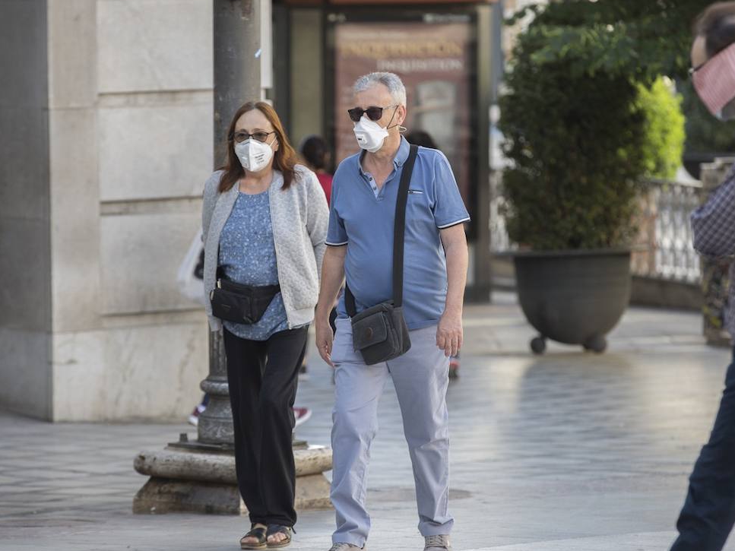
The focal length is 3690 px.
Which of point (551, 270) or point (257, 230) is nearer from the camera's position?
point (257, 230)

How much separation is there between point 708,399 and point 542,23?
16.8ft

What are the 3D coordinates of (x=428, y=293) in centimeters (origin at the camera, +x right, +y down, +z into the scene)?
(22, 7, 1324)

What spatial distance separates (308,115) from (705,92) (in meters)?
25.4

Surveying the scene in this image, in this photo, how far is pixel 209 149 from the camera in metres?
22.1

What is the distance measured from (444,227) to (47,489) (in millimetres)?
5027

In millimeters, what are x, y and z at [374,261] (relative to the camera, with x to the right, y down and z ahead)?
(25, -49, 13219)

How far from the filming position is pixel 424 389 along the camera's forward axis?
43.7ft

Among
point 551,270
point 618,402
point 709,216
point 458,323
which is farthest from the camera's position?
point 551,270

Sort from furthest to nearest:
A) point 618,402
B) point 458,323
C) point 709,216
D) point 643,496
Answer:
point 618,402, point 643,496, point 458,323, point 709,216

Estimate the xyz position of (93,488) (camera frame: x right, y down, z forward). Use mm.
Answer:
(-1325, 1028, 17803)

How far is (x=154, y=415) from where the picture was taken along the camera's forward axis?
72.4 feet

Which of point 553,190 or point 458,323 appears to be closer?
point 458,323

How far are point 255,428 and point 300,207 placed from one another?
88cm

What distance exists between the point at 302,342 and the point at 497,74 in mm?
52395

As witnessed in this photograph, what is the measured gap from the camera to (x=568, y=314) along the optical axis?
28498 millimetres

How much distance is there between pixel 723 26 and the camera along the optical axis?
985cm

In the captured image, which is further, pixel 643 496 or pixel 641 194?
pixel 641 194

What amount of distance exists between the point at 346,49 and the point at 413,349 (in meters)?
21.8

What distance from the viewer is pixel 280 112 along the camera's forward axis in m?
35.2

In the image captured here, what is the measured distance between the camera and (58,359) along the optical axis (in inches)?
841

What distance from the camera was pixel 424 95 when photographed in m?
35.1

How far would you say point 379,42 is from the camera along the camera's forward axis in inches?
1376
